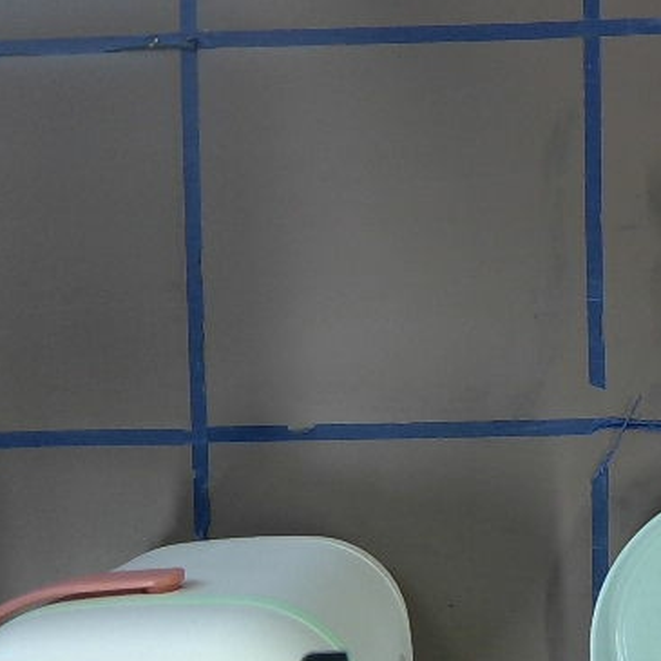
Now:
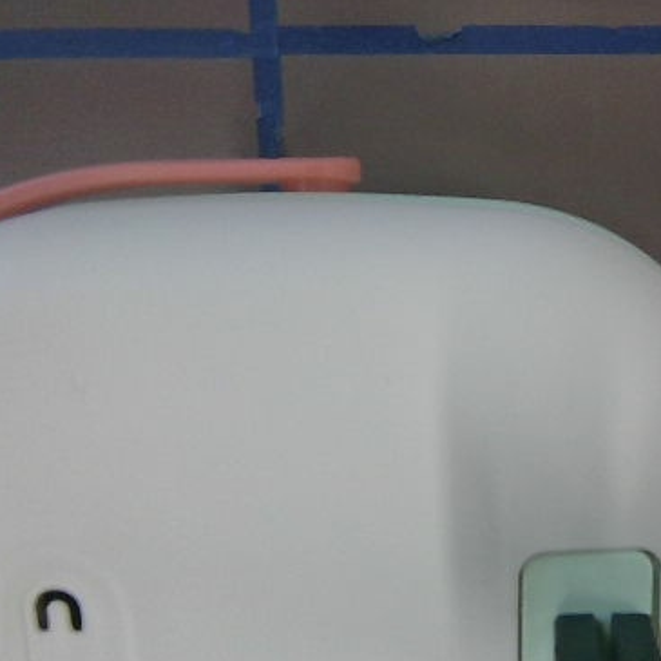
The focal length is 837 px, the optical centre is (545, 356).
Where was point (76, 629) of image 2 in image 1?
out of view
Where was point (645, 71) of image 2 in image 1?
[424, 448]
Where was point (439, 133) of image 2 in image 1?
[301, 485]
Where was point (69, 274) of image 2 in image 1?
[53, 642]
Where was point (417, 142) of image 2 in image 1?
[288, 491]
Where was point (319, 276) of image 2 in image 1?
[159, 644]
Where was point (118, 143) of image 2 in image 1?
[112, 494]
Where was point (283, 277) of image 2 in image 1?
[143, 644]
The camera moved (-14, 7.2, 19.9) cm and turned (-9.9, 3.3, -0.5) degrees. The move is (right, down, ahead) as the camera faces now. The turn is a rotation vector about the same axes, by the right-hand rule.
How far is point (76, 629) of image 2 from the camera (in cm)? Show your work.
Same point in image 1: out of view, so can't triangulate
Estimated depth ≈ 16.0 cm
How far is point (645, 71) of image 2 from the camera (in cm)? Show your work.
Same point in image 1: (424, 448)
Lens distortion: small
With the camera's turn undone = (424, 448) rotated by (9.9, -3.3, 0.5) degrees = (375, 302)
Disparity in x = 375 - 645 = -270 px
Pixels from centre = 375 - 545 = -170 px
Depth = (focal length * move right - pixels from centre * move ahead) / disparity = (837 * (-14) - (-170) * 19.9) / (-270) = (-11718 - (-3383)) / (-270) = -8335 / (-270) = 30.9 cm
